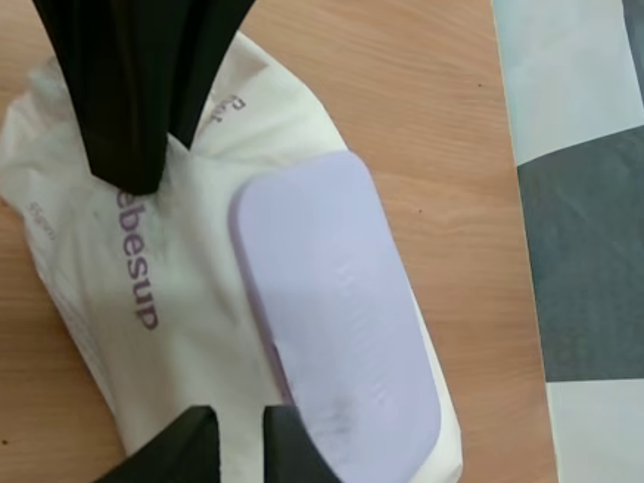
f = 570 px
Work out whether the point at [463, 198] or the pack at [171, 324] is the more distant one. the point at [463, 198]
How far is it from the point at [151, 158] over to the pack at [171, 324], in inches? approx. 1.8 inches
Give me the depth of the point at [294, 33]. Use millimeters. approx. 310 millimeters
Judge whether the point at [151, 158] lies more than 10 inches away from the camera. no
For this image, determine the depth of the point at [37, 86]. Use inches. approx. 6.4 inches
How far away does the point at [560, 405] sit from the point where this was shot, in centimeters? approx. 37.6 centimeters
